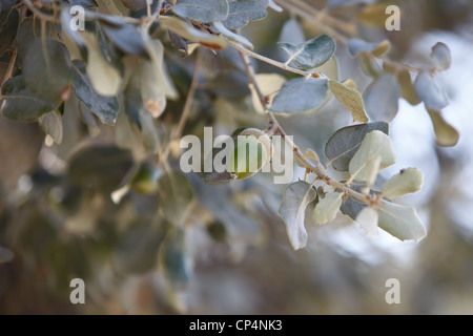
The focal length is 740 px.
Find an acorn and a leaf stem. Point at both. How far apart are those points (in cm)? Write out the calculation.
Acorn: pixel (249, 153), depth ≈ 25.6 cm
Leaf stem: pixel (291, 143), depth ≈ 25.9 cm
Difference across the image ≈ 1.5 cm
Depth difference = 25.9 - 25.6 = 0.3 cm
Straight-line distance = √(difference across the image² + depth difference²) = √(1.5² + 0.3²) = 1.5 cm
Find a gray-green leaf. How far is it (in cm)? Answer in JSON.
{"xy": [296, 211], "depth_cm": 25.6}
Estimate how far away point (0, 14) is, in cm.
27.1
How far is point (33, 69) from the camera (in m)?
0.245
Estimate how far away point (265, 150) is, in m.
0.260
